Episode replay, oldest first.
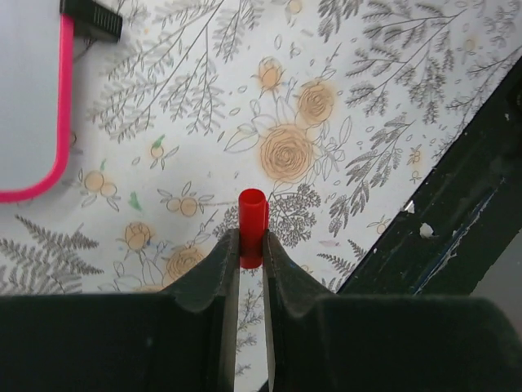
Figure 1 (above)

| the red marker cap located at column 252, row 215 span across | 1.2 centimeters. |
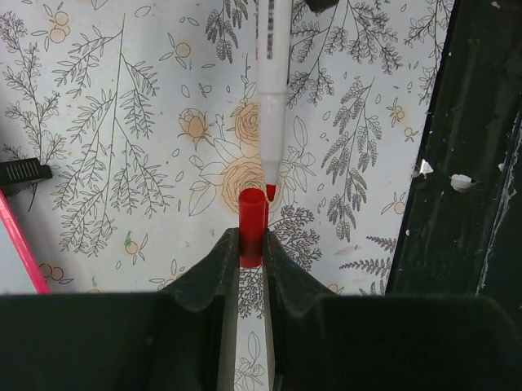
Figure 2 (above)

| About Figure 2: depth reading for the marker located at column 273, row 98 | 9.3 centimeters. |
